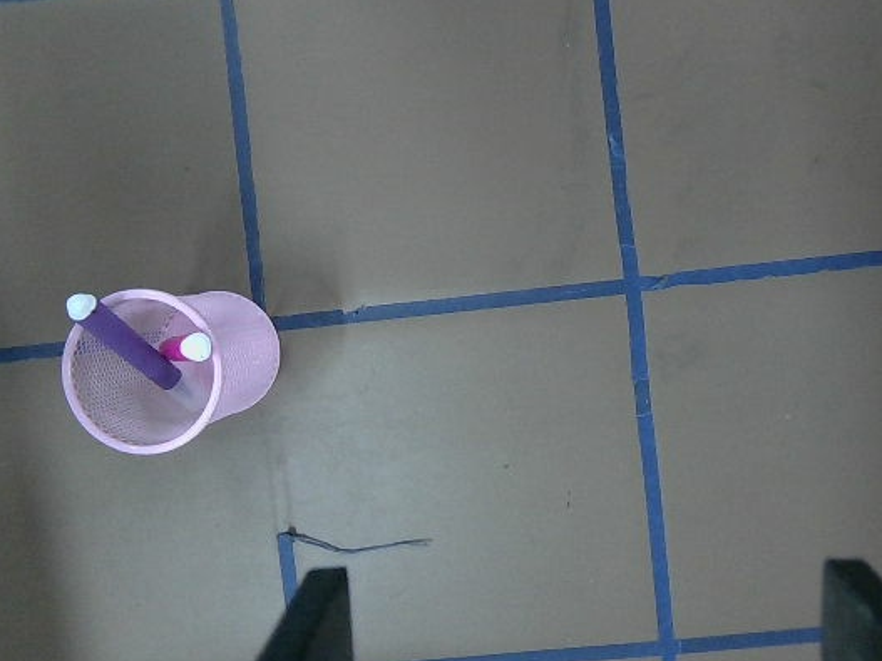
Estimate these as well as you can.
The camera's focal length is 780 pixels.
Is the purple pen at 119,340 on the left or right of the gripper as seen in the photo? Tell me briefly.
Going by the photo, left.
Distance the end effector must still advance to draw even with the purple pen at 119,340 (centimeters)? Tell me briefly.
25.9 cm along the approach axis.
